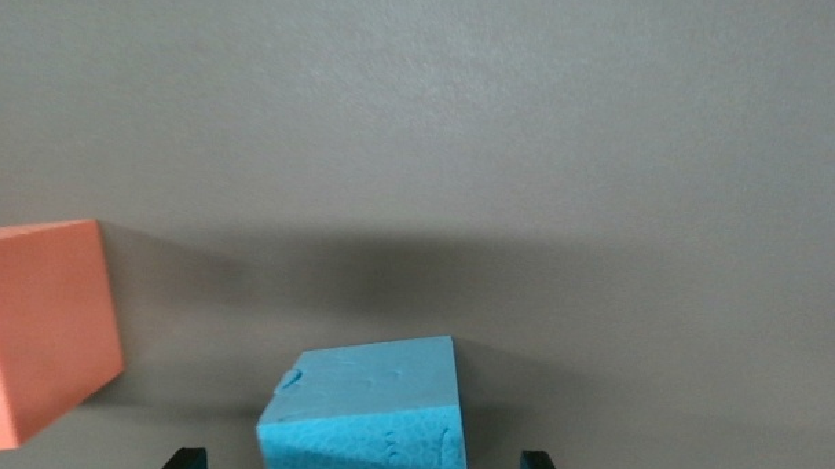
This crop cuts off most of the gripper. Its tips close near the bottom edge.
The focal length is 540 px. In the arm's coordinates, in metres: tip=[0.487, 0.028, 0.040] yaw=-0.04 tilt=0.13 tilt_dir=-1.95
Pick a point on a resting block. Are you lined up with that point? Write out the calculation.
Resting block: at (359, 428)
Going straight down, the gripper lands at: (365, 463)
Gap right in the picture ≈ 0.000 m
Gap up in the picture ≈ 0.020 m
Picture right, in the arm's axes = (cos(yaw), sin(yaw)) = (cos(-0.04), sin(-0.04)) = (0.999, -0.040)
Picture up, in the arm's axes = (-sin(yaw), cos(yaw)) = (0.040, 0.999)
Move = gap right * picture right + gap up * picture up = 0.000 * (0.999, -0.040) + 0.020 * (0.040, 0.999) = (0.001, 0.020) m
Goal = tip + move = (0.487, 0.028) + (0.001, 0.020) = (0.488, 0.048) m
Distance to move = sqrt(0.001^2 + 0.020^2) = 0.02002 m
Lined up (within 0.02 m)? 0.02002 >= 0.02, so no
